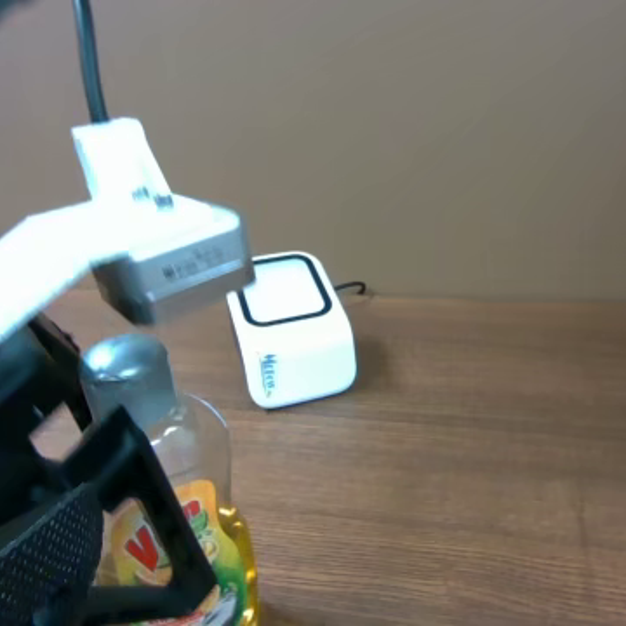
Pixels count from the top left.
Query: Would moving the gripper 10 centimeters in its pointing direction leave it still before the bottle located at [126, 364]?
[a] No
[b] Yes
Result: [a]
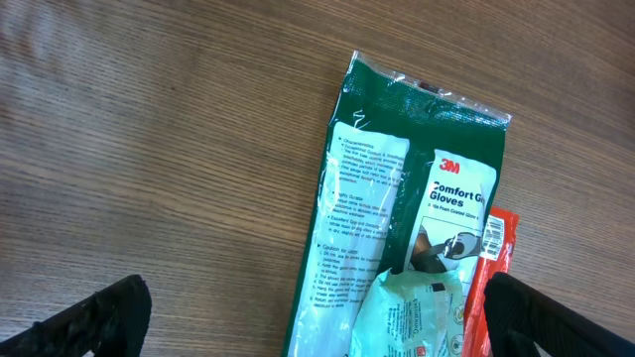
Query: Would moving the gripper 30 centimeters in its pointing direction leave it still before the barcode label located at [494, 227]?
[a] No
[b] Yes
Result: [a]
